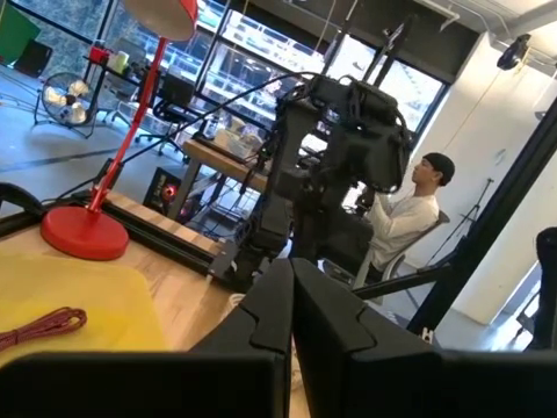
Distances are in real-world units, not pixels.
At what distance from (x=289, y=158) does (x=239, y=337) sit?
69.0 centimetres

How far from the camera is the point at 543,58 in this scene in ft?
14.655

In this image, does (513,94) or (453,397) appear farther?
(513,94)

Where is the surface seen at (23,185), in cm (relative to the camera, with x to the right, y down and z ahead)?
(-178.0, -16.7, 251.4)

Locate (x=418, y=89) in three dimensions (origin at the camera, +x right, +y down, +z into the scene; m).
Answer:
(1.714, -1.463, 4.722)

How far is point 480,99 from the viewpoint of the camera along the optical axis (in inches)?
181.01

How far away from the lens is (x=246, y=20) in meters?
4.461

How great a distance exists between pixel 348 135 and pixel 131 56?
4.640 metres

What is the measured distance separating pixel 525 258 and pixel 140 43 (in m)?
5.194

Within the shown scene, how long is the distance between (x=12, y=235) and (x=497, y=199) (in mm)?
812

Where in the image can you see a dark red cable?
(6,337)

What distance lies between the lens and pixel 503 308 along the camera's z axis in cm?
464.0

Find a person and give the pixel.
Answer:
(412, 209)

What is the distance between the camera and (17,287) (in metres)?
0.453

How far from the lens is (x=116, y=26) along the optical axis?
4447 millimetres

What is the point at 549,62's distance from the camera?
14.588 ft

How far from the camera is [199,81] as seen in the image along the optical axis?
457.8cm

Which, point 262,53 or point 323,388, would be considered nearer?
point 323,388

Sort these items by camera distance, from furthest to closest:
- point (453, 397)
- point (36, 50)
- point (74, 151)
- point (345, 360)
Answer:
point (36, 50) > point (74, 151) > point (345, 360) > point (453, 397)
